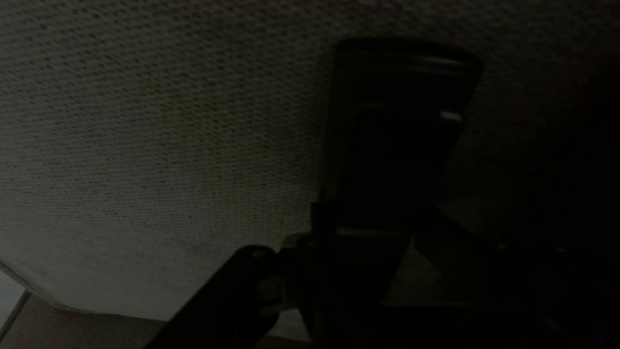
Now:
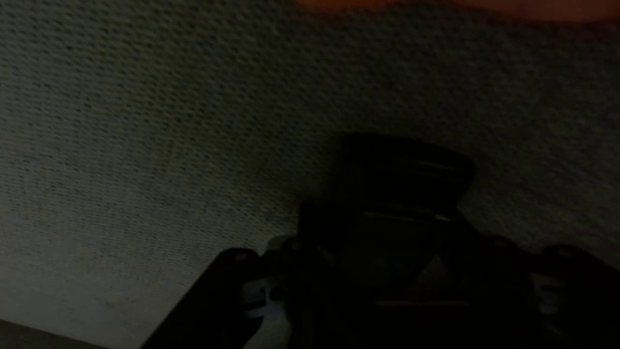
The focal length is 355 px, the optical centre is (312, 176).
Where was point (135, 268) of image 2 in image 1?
[208, 177]
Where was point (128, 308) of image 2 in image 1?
[217, 249]
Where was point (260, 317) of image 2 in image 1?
on the gripper
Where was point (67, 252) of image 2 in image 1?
[131, 175]
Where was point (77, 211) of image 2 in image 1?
[120, 97]
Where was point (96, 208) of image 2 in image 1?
[137, 82]
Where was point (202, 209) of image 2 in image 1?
[261, 29]
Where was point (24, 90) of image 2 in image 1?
out of view
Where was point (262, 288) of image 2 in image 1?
on the gripper
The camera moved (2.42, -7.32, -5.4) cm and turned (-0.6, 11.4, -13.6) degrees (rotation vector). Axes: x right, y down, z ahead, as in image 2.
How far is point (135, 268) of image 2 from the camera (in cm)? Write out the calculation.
In image 1: (208, 177)
Lens distortion: small
With the camera's turn undone = (208, 177) rotated by (0.6, -11.4, 13.6) degrees = (130, 138)
Shift in y = 138 - 268 = -130 px
Pixels from centre = 138 - 176 = -38 px
Depth = (focal length × move down - pixels from centre × move ahead) / shift = (355 × (-7.32) - (-38) × (-5.4)) / (-130) = (-2598.6 - 205.2) / (-130) = -2803.8 / (-130) = 21.6 cm
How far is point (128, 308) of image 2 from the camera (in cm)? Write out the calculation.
In image 1: (217, 249)
Lens distortion: small
With the camera's turn undone = (217, 249) rotated by (0.6, -11.4, 13.6) degrees = (121, 216)
Shift in y = 216 - 308 = -92 px
Pixels from centre = 216 - 176 = 40 px
Depth = (focal length × move down - pixels from centre × move ahead) / shift = (355 × (-7.32) - 40 × (-5.4)) / (-92) = (-2598.6 - (-216)) / (-92) = -2382.6 / (-92) = 25.9 cm
